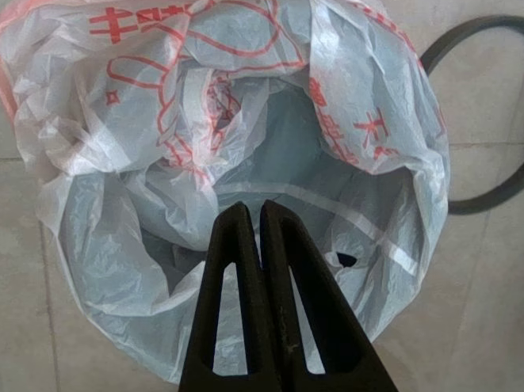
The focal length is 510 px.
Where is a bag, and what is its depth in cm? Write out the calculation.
Location: (147, 129)
Edges: (40, 194), (438, 107)
Size in pixels = √((438 − 40)² + (194 − 107)²) = 407 px
True size ≈ 23.6 cm
Distance = focal length × true size ÷ size in pixels = 510 × 23.6 ÷ 407 = 29.6 cm
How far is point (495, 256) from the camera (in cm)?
77.3
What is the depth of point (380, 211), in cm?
37.7
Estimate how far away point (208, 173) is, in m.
0.373
